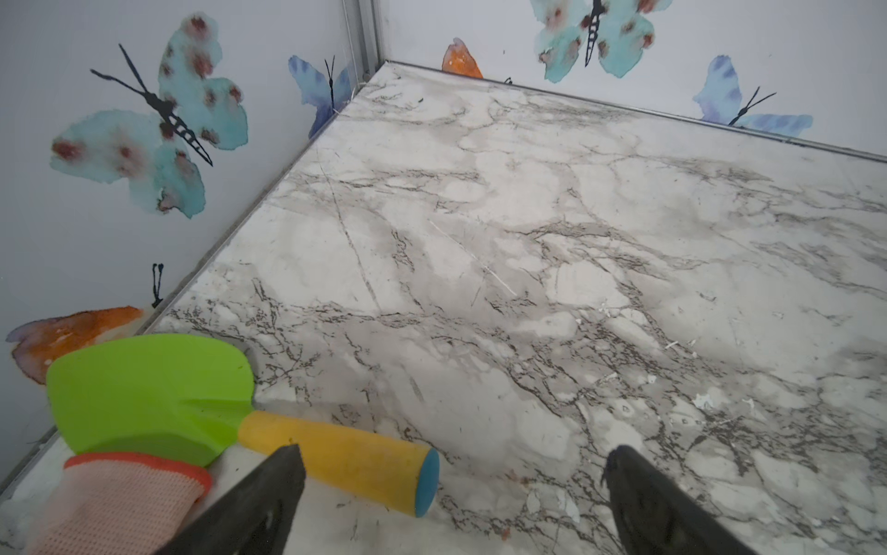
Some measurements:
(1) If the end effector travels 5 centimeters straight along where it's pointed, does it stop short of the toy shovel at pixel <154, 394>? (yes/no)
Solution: yes
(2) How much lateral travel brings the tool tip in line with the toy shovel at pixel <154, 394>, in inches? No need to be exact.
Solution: left 6 inches
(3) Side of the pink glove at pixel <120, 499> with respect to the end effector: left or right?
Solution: left
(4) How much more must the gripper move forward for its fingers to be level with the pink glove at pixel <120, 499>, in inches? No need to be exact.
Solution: 1 inch
